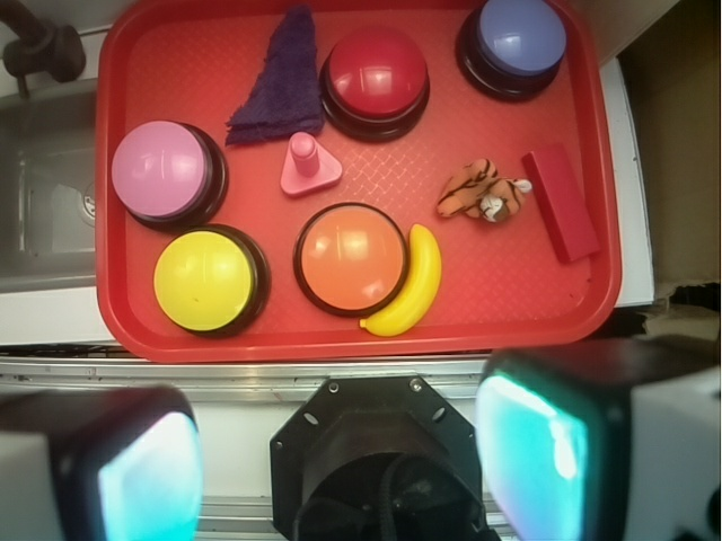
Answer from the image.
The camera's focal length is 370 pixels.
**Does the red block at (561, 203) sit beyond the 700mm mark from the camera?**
no

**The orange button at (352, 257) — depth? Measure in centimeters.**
25.8cm

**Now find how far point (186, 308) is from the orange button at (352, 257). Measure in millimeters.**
122mm

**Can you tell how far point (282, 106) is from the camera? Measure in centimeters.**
28.1cm

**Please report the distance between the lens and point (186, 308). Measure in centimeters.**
26.0cm

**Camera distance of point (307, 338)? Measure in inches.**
11.2in

